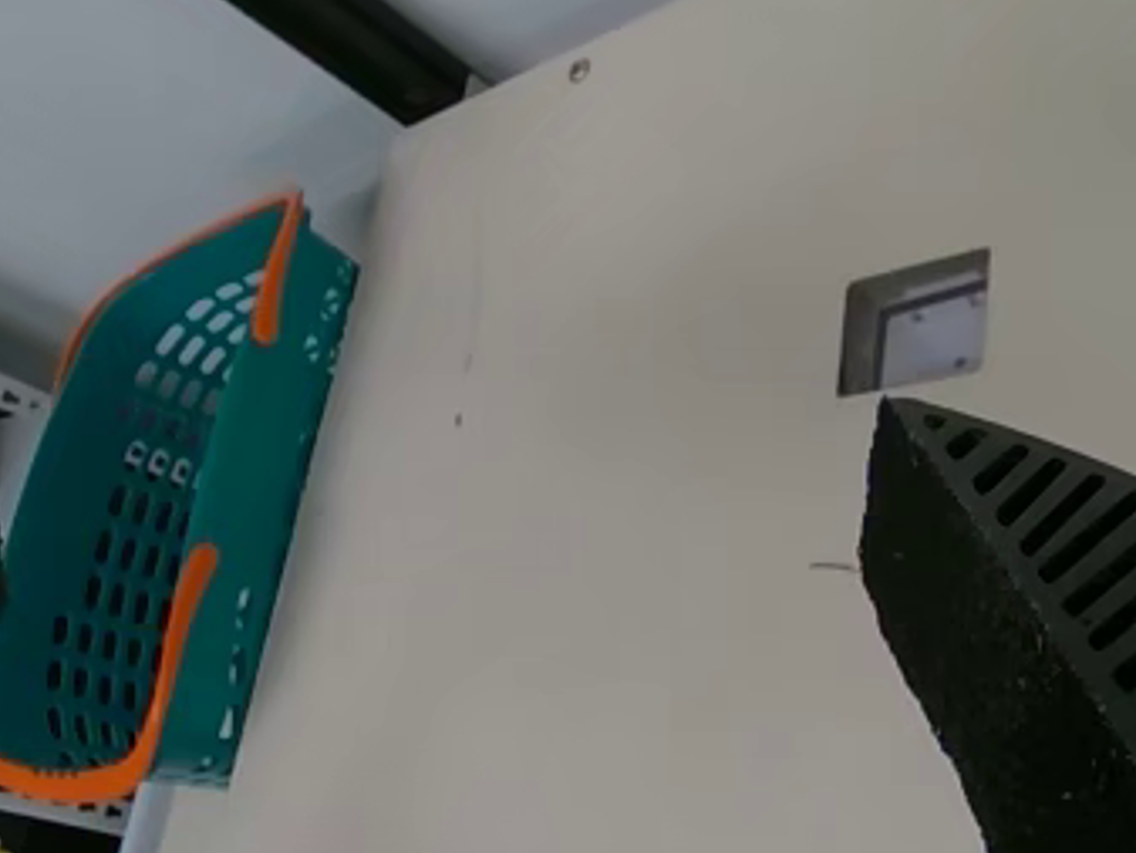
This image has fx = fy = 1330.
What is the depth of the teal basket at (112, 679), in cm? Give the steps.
Physical span ≈ 38.5 cm
Edges: (78, 804), (226, 222)
Span in pixels = √((226 − 78)² + (804 − 222)²) = 601 px
Distance from the camera = focal length × physical span ÷ span in pixels = 1330 × 38.5 ÷ 601 = 85.2 cm
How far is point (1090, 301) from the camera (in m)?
0.450
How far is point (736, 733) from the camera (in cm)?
49.4
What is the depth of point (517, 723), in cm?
57.8
